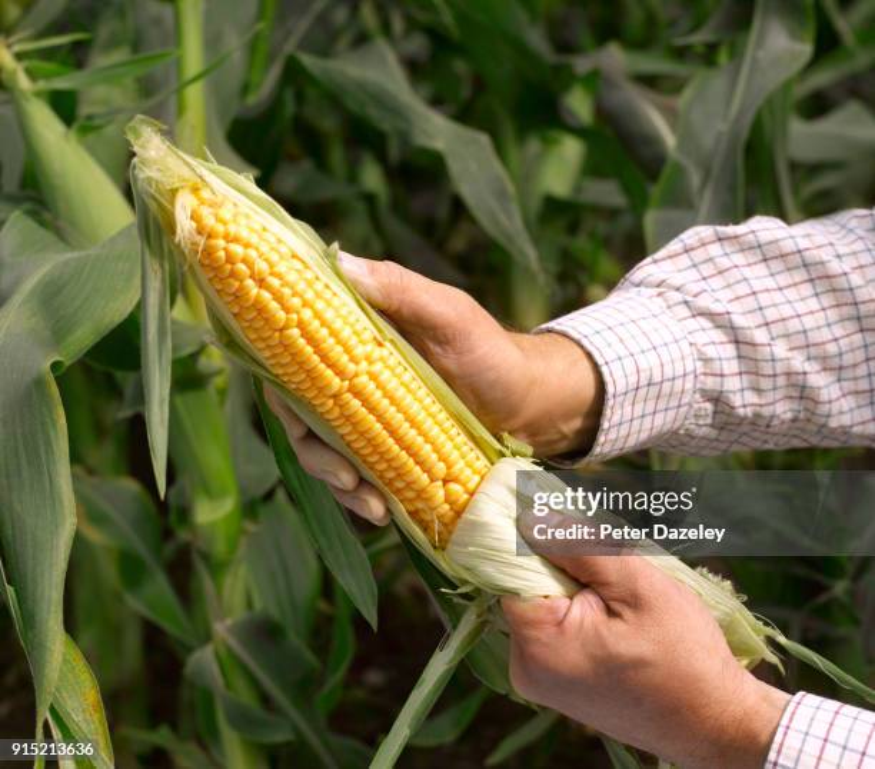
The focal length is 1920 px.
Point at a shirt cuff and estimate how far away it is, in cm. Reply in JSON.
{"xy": [634, 368], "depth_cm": 99.7}
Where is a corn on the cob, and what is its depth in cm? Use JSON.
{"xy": [332, 362], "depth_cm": 85.4}
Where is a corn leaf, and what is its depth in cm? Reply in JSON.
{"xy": [155, 338], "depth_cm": 86.4}
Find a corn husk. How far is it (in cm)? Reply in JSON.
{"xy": [495, 495], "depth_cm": 89.6}
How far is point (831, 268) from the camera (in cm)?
104.1
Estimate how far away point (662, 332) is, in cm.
101.7
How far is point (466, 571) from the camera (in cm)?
90.7
